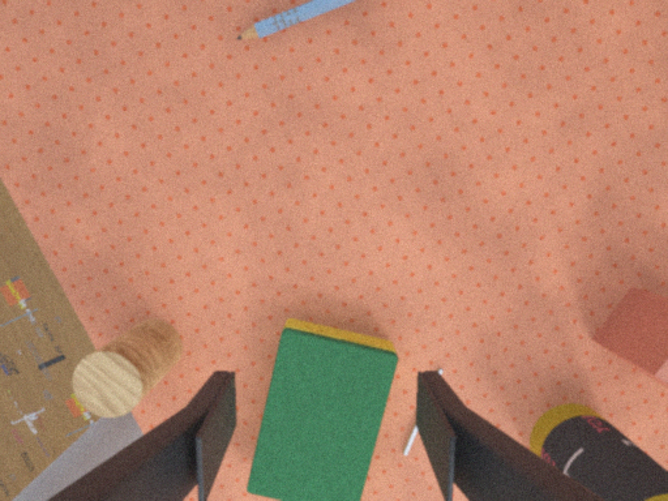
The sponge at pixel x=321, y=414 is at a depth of 24.5 centimetres.
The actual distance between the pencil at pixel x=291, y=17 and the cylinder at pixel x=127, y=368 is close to 21.6 centimetres.
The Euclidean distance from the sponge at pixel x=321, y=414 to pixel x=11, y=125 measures 26.4 centimetres.
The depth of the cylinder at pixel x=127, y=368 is 21.0 centimetres.
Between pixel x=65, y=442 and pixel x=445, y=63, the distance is 153.4 centimetres.
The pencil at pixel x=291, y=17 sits 23.0 centimetres from the camera.
